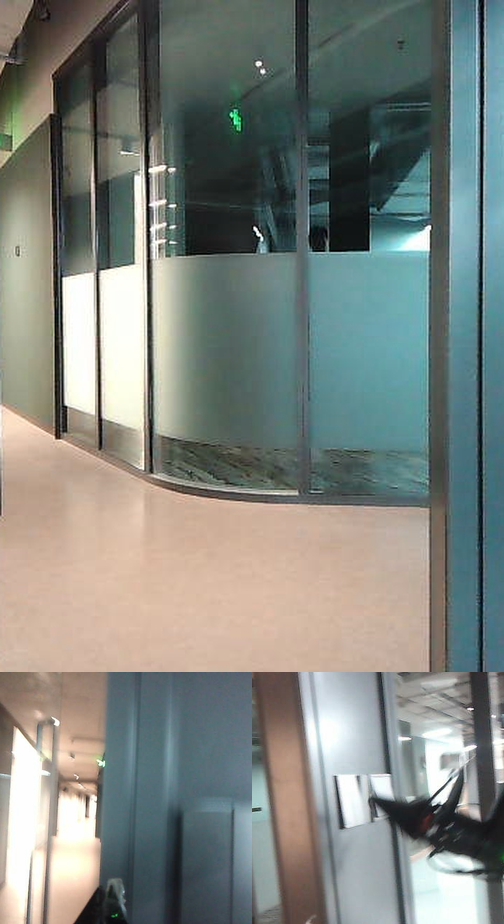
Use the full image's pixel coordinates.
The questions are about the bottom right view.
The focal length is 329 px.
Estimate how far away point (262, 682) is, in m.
0.539
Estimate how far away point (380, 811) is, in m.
0.452
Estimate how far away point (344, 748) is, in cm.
60.9
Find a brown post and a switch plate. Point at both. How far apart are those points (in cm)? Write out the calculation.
Brown post: at (282, 785), depth ≈ 53.6 cm
Switch plate: at (362, 798), depth ≈ 63.6 cm
Offset in the image plane ≈ 13.5 cm
Depth offset = 63.6 − 53.6 = 10.0 cm
Straight-line distance = √(offset in the image plane² + depth offset²) = √(13.5² + 10.0²) = 16.8 cm
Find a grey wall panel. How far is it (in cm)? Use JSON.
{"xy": [355, 880], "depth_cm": 60.0}
